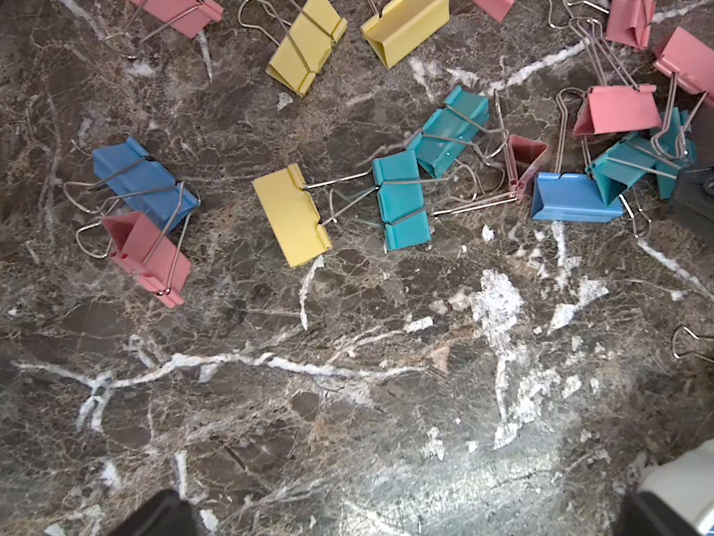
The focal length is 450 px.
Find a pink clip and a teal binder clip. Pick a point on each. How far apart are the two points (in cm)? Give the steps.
Pink clip: at (707, 74), depth ≈ 28.4 cm
Teal binder clip: at (456, 121), depth ≈ 26.8 cm
Offset across the image ≈ 16.3 cm
Depth offset = 28.4 − 26.8 = 1.6 cm
Straight-line distance = √(offset across the image² + depth offset²) = √(16.3² + 1.6²) = 16.4 cm
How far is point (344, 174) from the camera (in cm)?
27.5
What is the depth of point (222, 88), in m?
0.269
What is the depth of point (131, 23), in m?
0.265
